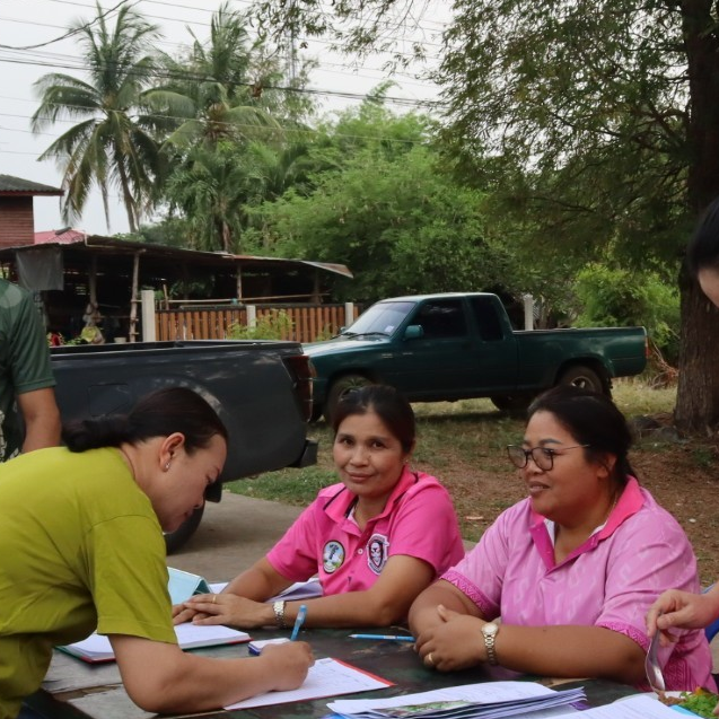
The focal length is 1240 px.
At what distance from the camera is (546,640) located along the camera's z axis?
250 centimetres

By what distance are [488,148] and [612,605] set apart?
9775mm

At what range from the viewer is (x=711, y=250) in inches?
82.3

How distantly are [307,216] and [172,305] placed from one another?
5398 millimetres

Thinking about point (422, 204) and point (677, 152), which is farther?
point (422, 204)

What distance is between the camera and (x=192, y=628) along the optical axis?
307 cm

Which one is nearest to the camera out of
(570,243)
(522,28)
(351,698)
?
(351,698)

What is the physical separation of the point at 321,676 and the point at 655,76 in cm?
893

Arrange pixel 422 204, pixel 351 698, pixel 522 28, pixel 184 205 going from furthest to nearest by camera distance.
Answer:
pixel 184 205 > pixel 422 204 > pixel 522 28 > pixel 351 698

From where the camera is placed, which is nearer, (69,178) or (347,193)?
(347,193)

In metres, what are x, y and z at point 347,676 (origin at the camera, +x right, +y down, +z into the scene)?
(-0.03, 0.66, 2.57)

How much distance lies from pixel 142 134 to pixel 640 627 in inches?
1582

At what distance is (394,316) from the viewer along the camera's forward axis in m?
15.6

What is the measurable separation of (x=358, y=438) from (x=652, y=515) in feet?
2.94

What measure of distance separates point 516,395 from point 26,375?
1366cm

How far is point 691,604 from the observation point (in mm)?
2408

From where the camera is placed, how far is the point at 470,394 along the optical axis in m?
16.1

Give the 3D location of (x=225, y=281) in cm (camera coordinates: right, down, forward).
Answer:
(-299, -173, 2771)

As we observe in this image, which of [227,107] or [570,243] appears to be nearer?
[570,243]

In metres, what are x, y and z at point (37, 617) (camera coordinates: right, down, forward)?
(-0.56, 0.45, 2.18)

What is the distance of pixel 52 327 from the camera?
24.8 metres

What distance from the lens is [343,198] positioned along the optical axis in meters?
28.4

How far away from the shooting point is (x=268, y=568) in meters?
3.56
